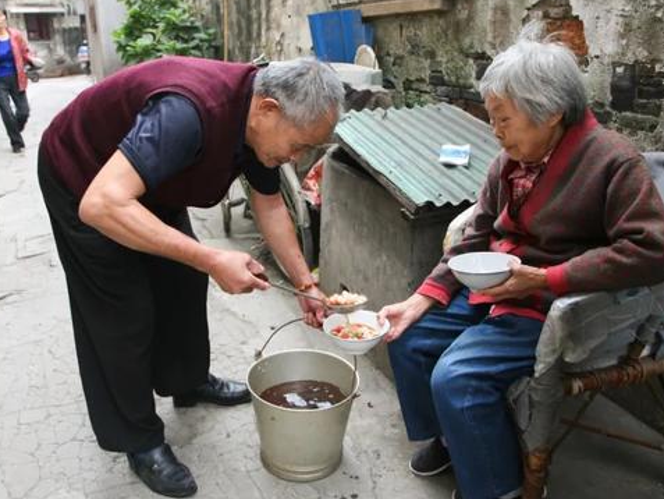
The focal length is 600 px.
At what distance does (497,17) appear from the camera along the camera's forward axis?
11.5 feet

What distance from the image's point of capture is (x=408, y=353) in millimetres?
2267

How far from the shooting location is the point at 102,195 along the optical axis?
5.48 feet

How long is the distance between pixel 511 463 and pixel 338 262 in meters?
1.68

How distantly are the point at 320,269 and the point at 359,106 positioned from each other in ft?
3.67

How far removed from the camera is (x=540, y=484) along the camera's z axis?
1949mm

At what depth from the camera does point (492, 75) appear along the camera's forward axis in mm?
2009

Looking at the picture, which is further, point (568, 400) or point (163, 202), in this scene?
point (568, 400)

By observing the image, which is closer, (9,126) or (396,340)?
(396,340)

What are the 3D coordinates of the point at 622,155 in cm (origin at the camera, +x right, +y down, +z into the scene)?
(89, -29, 189)

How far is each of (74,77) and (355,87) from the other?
26778 mm

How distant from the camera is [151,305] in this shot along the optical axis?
7.25ft

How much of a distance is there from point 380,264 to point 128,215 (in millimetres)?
1566

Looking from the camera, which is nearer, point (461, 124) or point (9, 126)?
point (461, 124)

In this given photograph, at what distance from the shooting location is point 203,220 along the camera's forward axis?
566 cm

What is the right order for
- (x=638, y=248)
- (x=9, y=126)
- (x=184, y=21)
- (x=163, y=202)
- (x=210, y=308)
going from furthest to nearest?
(x=184, y=21) > (x=9, y=126) > (x=210, y=308) > (x=163, y=202) > (x=638, y=248)

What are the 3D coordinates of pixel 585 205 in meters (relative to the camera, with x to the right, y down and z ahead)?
(0.79, -0.14, 1.93)

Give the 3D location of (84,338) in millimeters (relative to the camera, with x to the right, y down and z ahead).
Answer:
(-940, 335, 2209)

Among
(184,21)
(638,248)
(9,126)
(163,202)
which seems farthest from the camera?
(184,21)

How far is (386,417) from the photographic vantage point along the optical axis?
9.18ft

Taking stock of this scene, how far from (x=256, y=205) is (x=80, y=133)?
77cm

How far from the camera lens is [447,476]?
243cm

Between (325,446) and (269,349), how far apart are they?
3.93ft
